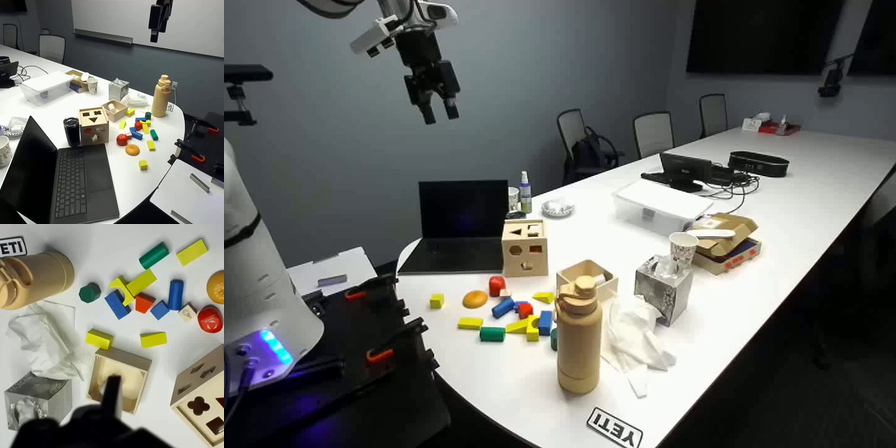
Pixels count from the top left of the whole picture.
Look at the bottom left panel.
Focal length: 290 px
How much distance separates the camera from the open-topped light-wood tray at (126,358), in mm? That's 707 mm.
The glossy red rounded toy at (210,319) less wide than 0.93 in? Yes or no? No.
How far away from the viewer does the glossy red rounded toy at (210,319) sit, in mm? 625 mm.
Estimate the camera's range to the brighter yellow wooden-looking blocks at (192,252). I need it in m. About 0.599 m.
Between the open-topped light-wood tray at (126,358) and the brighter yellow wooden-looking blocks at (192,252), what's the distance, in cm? Just about 28.1 cm.
